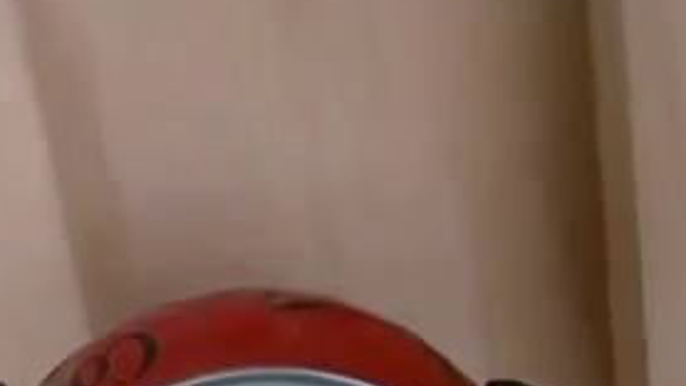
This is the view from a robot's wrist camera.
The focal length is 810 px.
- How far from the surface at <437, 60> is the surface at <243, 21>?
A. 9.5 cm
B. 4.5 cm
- B. 4.5 cm
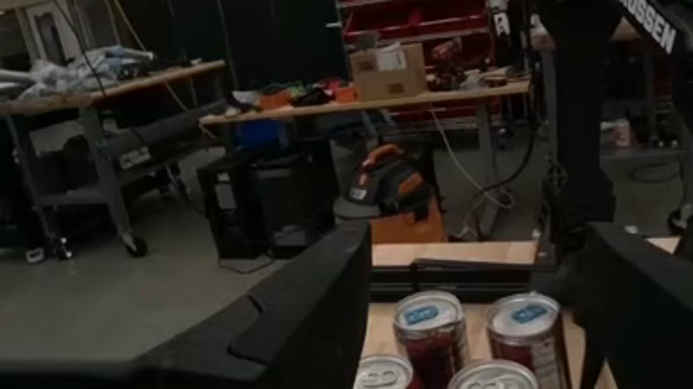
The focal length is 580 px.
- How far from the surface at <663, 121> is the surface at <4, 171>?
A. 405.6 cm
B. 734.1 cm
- A. 405.6 cm
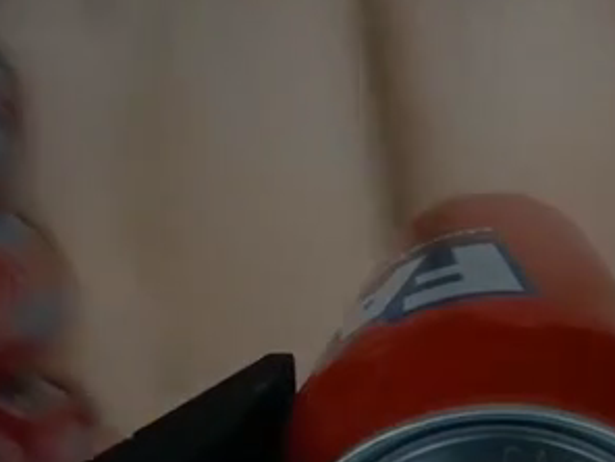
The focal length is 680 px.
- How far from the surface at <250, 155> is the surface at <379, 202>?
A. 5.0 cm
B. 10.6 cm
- A. 5.0 cm
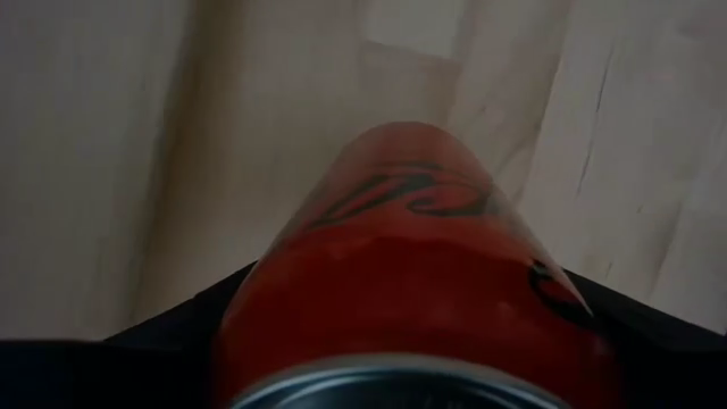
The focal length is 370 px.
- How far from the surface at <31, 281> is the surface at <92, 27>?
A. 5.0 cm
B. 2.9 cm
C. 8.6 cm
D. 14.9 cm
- C. 8.6 cm
